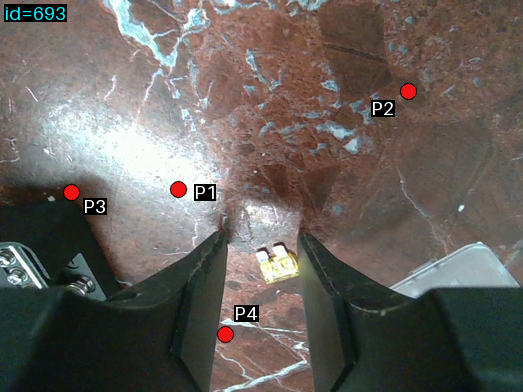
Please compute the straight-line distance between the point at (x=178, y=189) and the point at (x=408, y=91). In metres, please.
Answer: The vector from the point at (x=178, y=189) to the point at (x=408, y=91) has a length of 0.099m.
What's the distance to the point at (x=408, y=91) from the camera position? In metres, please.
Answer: The point at (x=408, y=91) is at a depth of 0.114m.
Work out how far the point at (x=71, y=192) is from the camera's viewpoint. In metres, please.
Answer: Measured from the camera, the point at (x=71, y=192) is 0.145m away.
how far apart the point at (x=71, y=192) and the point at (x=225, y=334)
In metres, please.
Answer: The distance from the point at (x=71, y=192) to the point at (x=225, y=334) is 0.115m.
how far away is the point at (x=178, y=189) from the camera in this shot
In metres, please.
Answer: The point at (x=178, y=189) sits 0.141m from the camera.
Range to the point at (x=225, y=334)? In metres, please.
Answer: The z-distance from the camera to the point at (x=225, y=334) is 0.189m.
